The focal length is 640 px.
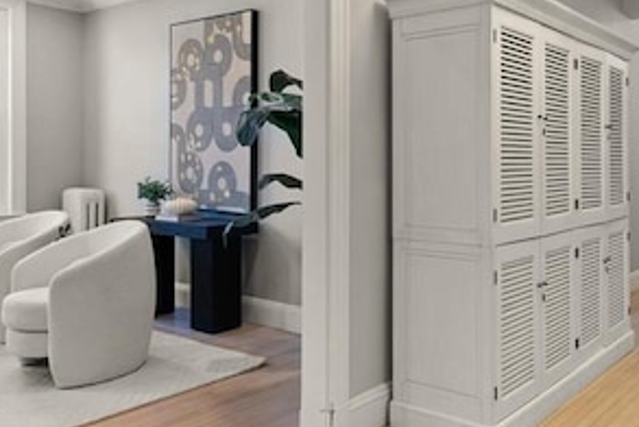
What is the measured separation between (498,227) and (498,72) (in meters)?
0.67

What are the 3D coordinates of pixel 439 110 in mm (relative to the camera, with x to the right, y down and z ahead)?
(545, -469, 2815)

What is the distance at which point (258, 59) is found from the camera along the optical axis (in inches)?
197

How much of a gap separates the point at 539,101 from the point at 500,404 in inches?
54.9

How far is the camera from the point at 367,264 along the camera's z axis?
2.96 meters

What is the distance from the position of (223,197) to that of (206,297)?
872 millimetres

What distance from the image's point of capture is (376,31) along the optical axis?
291cm

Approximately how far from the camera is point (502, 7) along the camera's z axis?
2677mm

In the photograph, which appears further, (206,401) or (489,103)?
(206,401)

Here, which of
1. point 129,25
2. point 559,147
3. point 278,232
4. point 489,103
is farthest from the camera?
point 129,25

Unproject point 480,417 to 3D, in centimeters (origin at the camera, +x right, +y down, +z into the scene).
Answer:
(70, 86, 277)

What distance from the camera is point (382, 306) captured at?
10.1ft

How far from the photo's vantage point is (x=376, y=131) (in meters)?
2.96

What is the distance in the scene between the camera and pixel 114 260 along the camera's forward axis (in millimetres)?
3797

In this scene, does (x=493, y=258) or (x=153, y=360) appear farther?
(x=153, y=360)

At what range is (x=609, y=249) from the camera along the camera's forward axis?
3.76 metres

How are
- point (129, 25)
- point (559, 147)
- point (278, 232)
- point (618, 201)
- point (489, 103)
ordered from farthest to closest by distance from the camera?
point (129, 25) → point (278, 232) → point (618, 201) → point (559, 147) → point (489, 103)

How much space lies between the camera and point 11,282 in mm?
4328

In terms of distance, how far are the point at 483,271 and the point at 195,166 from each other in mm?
3362

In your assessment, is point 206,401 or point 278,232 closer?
point 206,401

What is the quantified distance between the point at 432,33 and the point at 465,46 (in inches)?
7.2

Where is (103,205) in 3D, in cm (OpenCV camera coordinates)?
(-200, -10, 639)

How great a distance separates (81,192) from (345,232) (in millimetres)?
4189
